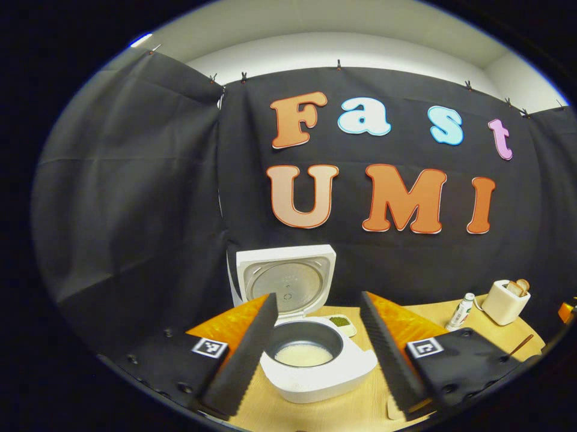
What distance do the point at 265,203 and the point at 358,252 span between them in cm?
53.3

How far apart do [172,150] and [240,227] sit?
0.574 metres

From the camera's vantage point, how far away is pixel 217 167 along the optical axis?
3.356 feet

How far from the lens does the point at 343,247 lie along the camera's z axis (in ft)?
2.560

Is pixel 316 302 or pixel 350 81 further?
pixel 350 81

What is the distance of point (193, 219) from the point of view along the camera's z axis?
0.822 m

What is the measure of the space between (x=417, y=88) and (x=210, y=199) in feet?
4.183

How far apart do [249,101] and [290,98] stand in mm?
275

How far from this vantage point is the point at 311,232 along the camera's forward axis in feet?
2.793

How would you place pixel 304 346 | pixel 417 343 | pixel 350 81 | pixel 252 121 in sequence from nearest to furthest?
pixel 417 343 → pixel 304 346 → pixel 350 81 → pixel 252 121

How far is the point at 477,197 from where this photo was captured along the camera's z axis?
525mm

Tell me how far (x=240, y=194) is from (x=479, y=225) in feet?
3.948

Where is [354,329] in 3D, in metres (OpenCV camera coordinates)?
(0.212, 0.454, 0.535)

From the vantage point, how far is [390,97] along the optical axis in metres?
0.659

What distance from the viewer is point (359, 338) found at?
1.587 feet

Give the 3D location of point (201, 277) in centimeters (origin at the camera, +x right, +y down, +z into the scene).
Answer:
(-42.9, 32.6, 81.1)

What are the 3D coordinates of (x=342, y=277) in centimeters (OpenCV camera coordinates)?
(23.1, 31.2, 78.5)

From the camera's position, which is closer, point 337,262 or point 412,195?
point 412,195

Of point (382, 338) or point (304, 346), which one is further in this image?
point (304, 346)

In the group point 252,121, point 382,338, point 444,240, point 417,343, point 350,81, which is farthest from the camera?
point 252,121

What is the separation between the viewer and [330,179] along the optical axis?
0.794m

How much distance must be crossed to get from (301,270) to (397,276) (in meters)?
0.503

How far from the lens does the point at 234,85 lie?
999 millimetres
